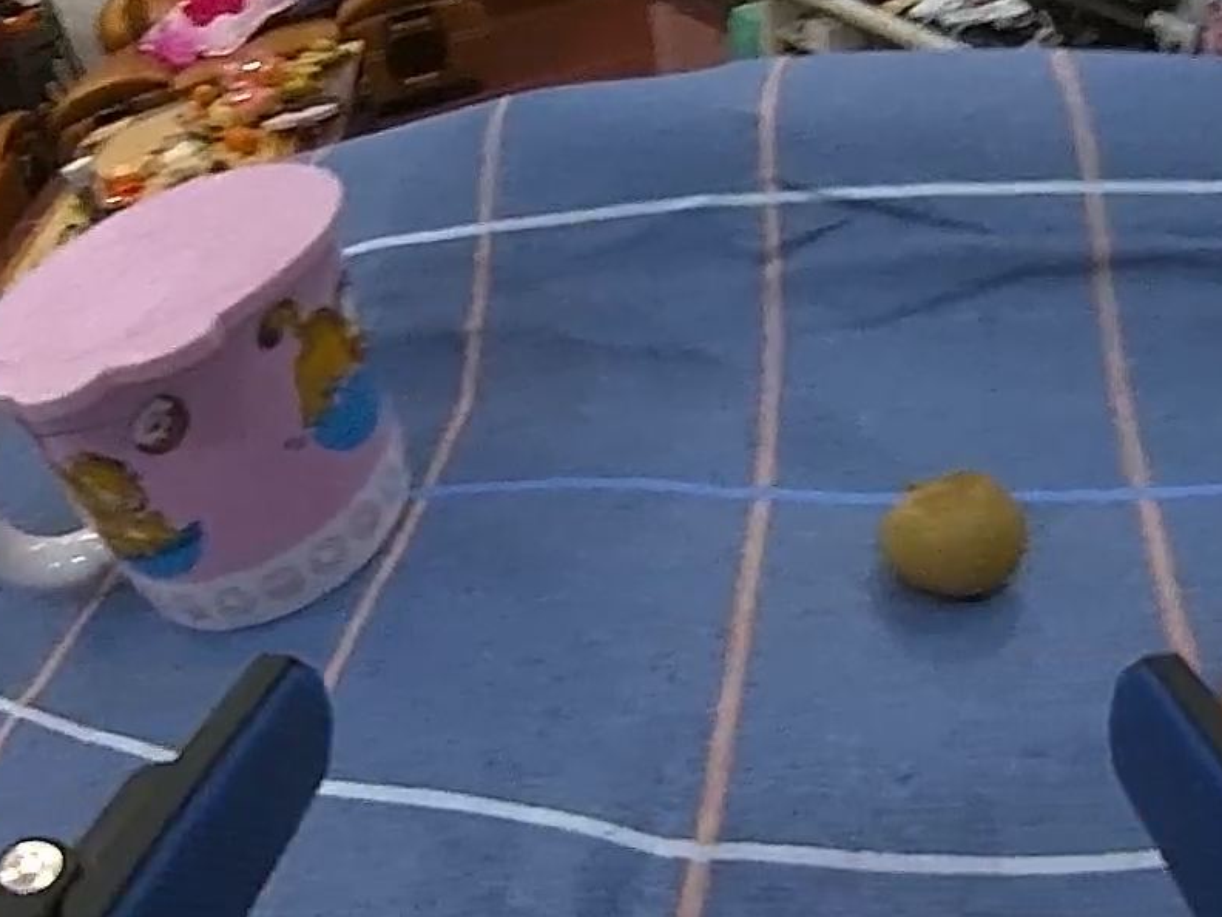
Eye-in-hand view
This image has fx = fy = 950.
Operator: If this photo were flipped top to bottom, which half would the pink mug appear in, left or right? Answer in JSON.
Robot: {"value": "left"}
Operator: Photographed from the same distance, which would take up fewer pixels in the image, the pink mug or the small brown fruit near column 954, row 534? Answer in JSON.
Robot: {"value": "the small brown fruit"}
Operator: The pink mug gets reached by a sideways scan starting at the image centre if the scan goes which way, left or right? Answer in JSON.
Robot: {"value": "left"}
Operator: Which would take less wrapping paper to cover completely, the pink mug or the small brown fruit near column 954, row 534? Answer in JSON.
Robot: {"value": "the small brown fruit"}
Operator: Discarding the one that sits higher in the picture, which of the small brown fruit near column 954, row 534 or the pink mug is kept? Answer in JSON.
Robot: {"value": "the small brown fruit"}
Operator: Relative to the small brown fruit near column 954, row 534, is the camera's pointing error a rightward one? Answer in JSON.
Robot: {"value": "no"}
